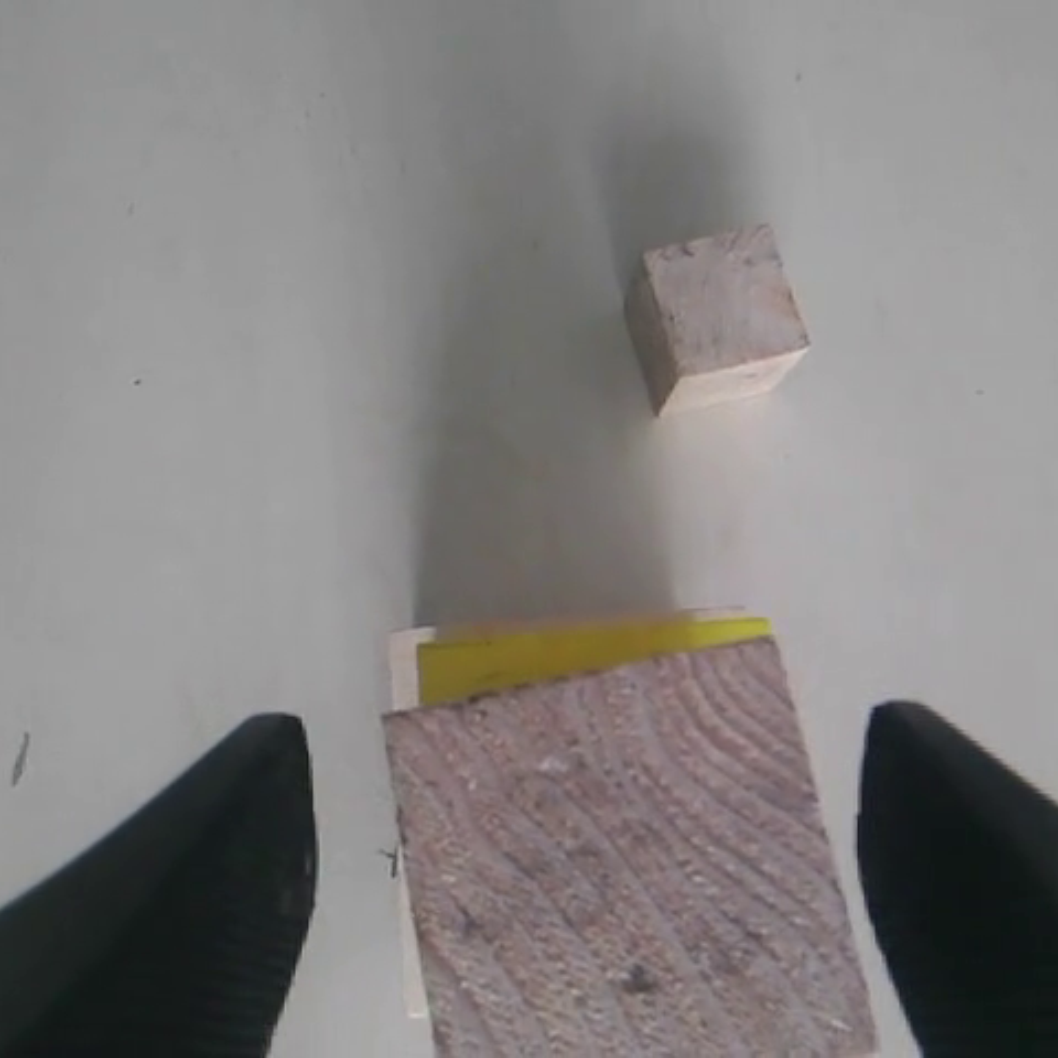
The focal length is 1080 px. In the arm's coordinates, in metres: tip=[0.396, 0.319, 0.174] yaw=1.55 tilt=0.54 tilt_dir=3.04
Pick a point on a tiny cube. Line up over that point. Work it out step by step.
Tiny cube: at (717, 329)
Going straight down, the gripper lands at: (583, 789)
Offset right in the picture ≈ 0.049 m
Offset up in the picture ≈ 0.110 m
Picture right, in the arm's axes = (cos(yaw), sin(yaw)) = (cos(1.55), sin(1.55)) = (0.021, 1.000)
Picture up, in the arm's axes = (-sin(yaw), cos(yaw)) = (-1.000, 0.021)
Move = offset right × picture right + offset up × picture up = 0.049 × (0.021, 1.000) + 0.110 × (-1.000, 0.021) = (-0.109, 0.051) m
New position = tip + move = (0.396, 0.319) + (-0.109, 0.051) = (0.287, 0.370) m
Length of the move = √((-0.109)² + 0.051²) = 0.120 m
Already lined up (within 0.02 m)? 0.120 ≥ 0.02, so no
